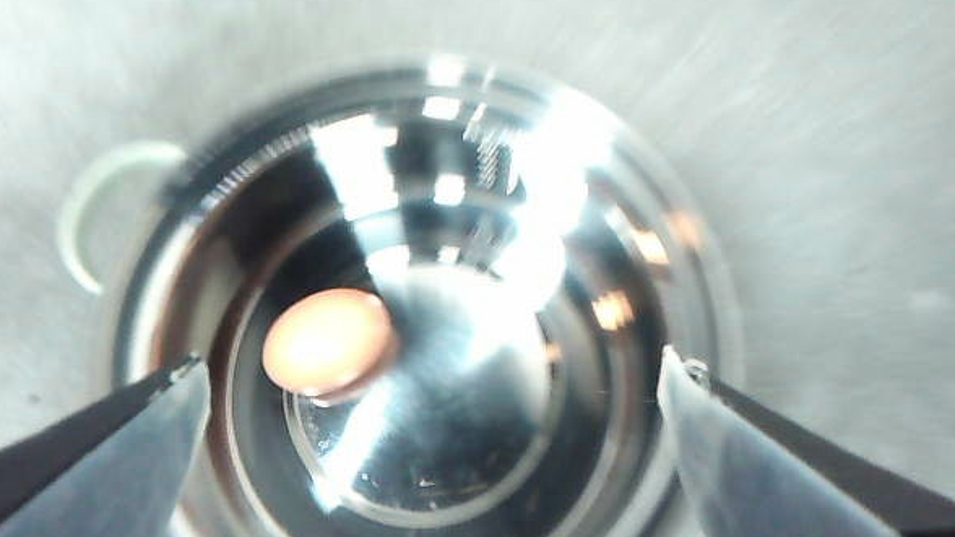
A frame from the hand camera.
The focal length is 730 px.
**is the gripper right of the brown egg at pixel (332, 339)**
yes

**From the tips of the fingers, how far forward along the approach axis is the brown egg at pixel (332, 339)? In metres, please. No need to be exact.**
~0.16 m

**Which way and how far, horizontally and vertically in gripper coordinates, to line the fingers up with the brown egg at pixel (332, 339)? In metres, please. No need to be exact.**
left by 0.05 m / down by 0.08 m

